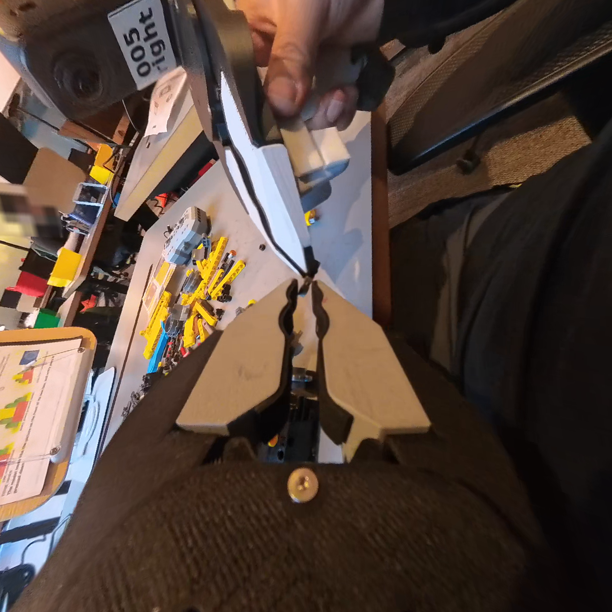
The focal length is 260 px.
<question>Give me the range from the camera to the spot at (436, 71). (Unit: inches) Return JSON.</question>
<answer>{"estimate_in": 9.6}</answer>
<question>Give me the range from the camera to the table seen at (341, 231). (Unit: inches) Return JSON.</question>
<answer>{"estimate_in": 8.9}</answer>
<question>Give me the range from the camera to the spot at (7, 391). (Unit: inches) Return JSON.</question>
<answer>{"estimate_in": 18.4}</answer>
